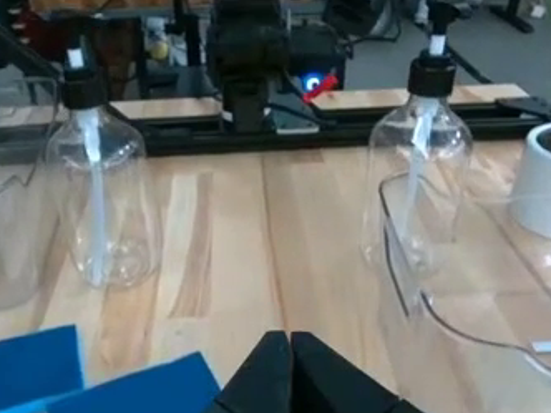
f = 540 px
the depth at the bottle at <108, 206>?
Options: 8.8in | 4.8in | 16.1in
16.1in
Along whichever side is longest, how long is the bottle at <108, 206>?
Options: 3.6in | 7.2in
7.2in
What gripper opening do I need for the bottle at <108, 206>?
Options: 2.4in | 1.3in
2.4in
